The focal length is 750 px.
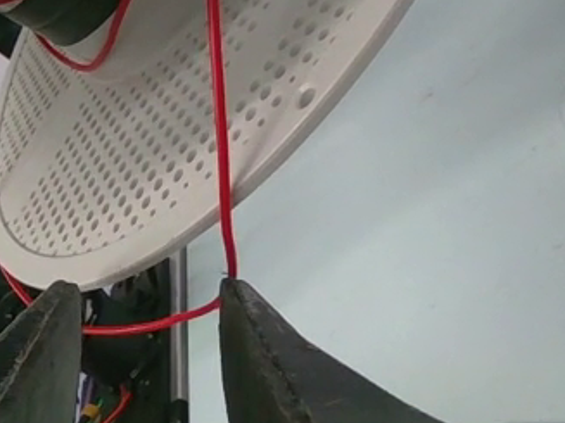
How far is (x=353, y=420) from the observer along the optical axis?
3.16 inches

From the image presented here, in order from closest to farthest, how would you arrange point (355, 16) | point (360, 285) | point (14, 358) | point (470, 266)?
point (14, 358), point (355, 16), point (470, 266), point (360, 285)

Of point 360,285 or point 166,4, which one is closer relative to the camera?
point 166,4

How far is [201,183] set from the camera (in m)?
0.15

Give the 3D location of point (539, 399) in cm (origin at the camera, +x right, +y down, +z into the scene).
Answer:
(11.8, 8.8, 37.4)

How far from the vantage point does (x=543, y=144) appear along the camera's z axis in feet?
1.51

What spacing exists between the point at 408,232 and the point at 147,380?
0.23 meters

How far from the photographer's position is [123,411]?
22.30 inches

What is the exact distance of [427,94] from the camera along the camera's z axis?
1.810ft

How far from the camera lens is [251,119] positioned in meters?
0.14

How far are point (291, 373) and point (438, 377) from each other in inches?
13.28

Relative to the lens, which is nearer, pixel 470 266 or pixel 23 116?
pixel 23 116

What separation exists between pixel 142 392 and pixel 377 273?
0.21m

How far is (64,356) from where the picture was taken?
0.356 ft

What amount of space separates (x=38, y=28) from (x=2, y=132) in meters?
0.05

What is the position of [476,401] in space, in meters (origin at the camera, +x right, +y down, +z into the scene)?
(0.094, 0.095, 0.394)

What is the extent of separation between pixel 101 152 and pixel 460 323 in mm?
288

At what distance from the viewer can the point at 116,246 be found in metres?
0.16

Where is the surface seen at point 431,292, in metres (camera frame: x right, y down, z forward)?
(0.083, 0.047, 0.452)

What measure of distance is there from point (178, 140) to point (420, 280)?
0.32m

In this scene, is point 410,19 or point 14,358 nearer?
point 14,358

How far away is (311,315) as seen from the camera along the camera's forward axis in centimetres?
50.5

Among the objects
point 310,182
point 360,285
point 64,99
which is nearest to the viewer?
point 64,99
